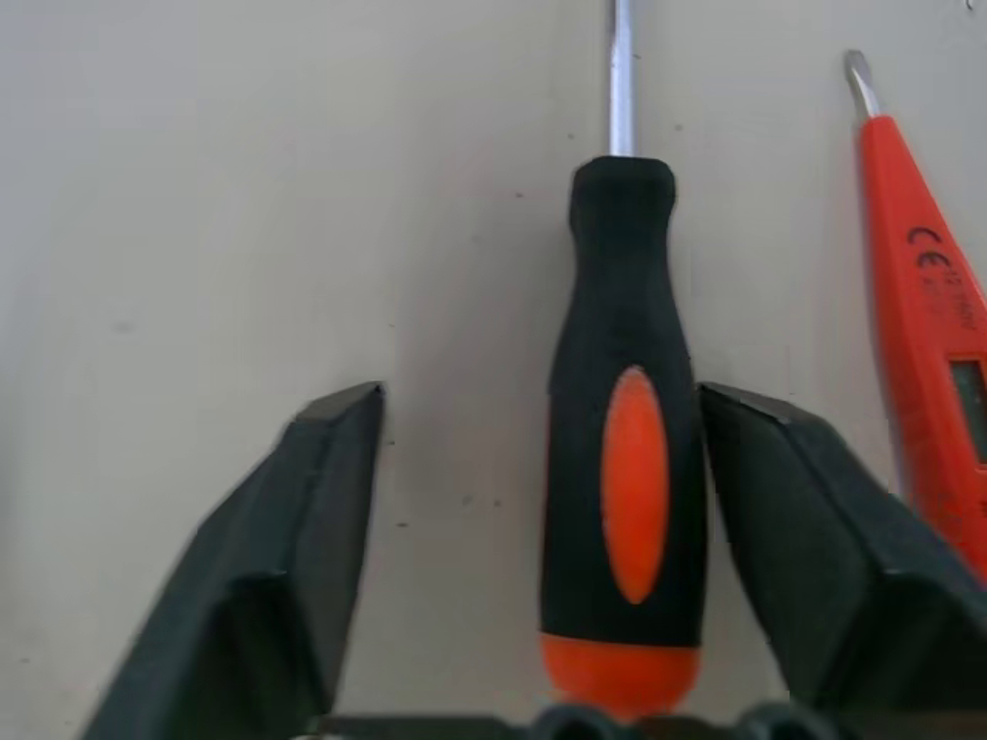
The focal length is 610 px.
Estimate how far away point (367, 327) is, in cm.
11.1
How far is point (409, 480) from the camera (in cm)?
10.3
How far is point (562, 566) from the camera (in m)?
0.087
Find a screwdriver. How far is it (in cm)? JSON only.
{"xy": [625, 464], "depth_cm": 8.5}
